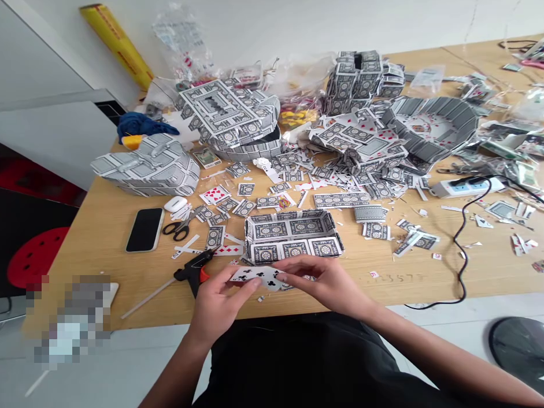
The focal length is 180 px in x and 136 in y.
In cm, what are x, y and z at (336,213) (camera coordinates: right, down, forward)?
(16.3, 3.3, 46.1)

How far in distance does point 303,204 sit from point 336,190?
0.11 m

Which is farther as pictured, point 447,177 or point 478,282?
point 447,177

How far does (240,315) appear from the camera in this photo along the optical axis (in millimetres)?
359

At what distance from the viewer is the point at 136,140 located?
59.0cm

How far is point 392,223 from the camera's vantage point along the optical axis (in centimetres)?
43.6

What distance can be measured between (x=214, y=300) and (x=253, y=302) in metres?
0.14

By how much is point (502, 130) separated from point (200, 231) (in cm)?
95.1

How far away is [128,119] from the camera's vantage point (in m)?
0.61

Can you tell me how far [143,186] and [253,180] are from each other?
0.29 m

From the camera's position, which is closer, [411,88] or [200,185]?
[200,185]

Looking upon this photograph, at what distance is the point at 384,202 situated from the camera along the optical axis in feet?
1.53

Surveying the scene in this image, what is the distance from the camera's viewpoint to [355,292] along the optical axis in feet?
0.82

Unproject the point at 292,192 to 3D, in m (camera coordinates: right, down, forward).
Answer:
(0.057, -0.042, 0.500)

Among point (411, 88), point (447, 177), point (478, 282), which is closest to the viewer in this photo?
point (478, 282)

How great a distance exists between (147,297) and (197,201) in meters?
0.31

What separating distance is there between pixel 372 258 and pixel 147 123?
0.90 metres

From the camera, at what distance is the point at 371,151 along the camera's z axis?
1.471 ft

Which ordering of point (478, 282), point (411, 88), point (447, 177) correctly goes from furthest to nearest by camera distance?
point (411, 88) → point (447, 177) → point (478, 282)

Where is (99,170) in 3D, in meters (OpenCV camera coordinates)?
(-0.433, -0.112, 0.448)

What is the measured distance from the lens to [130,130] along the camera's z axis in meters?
0.63

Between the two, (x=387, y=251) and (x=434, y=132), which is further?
(x=434, y=132)

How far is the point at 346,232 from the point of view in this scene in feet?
1.43
